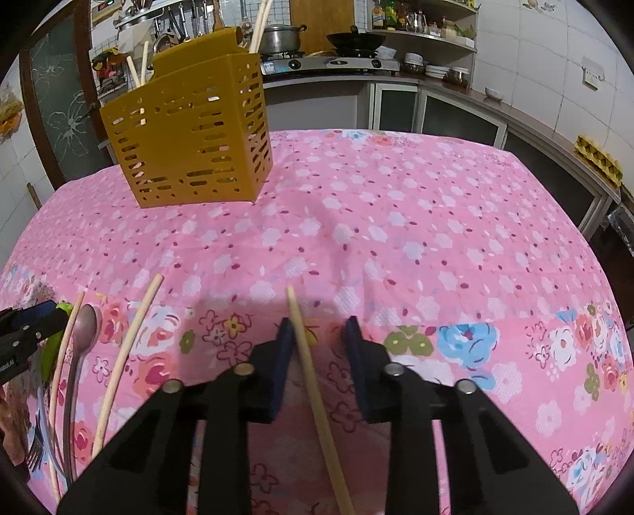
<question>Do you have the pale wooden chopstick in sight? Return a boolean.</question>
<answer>True</answer>
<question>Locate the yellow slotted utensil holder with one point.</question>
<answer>(190, 138)</answer>
